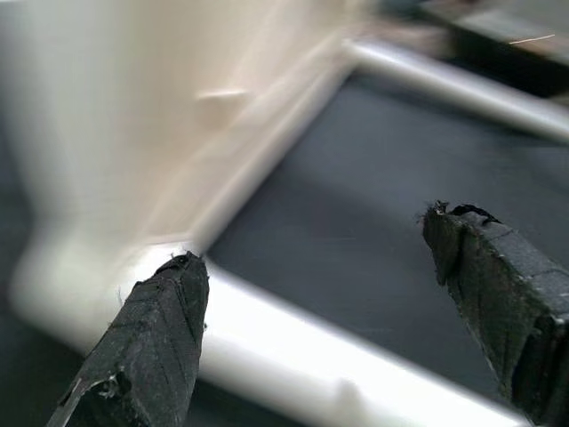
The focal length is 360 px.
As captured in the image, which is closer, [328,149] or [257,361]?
[257,361]

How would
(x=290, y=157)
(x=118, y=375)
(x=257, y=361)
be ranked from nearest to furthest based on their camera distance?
(x=118, y=375), (x=257, y=361), (x=290, y=157)

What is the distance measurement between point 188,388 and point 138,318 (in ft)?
0.073

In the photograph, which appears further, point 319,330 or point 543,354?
point 319,330

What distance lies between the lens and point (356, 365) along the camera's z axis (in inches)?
6.11

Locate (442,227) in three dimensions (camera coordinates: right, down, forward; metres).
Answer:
(0.041, 0.004, 0.094)

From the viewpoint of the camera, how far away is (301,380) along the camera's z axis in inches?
5.72

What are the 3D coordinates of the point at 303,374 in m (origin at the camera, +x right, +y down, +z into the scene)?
(0.007, 0.067, 0.147)

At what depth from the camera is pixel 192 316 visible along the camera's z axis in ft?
0.290

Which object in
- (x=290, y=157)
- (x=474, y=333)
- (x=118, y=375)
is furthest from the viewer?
(x=290, y=157)

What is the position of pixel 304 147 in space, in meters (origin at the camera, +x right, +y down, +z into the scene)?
(0.014, -0.048, 0.273)

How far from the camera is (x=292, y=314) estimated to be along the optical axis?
0.164m

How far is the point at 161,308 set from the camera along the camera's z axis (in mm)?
74

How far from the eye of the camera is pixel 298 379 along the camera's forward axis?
0.476ft

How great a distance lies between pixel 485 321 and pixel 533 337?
13 millimetres

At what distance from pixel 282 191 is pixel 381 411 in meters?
0.130

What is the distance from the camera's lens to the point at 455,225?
0.290ft

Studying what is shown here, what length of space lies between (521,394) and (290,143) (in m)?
0.222

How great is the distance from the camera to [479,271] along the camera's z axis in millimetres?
78

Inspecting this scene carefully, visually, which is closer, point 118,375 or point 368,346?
point 118,375

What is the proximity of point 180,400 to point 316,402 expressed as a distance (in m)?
0.083

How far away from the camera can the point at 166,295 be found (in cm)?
7.8
